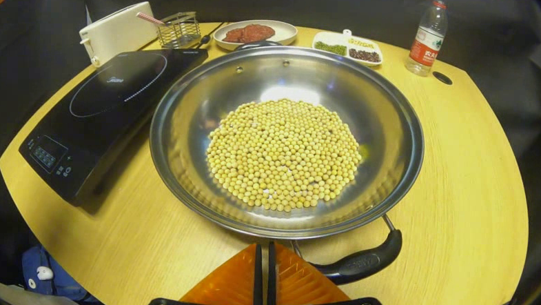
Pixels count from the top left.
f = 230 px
Given pixel (374, 109) and pixel (121, 58), the farther one from the lens is pixel (121, 58).
In the real scene, pixel (174, 235) and pixel (374, 109) are separated by 10.6 in, point to point.
When pixel (174, 235) and pixel (373, 95) are compared by camera distance, the farther is pixel (373, 95).
From pixel (271, 126) to pixel (373, 95) it is 5.1 in.
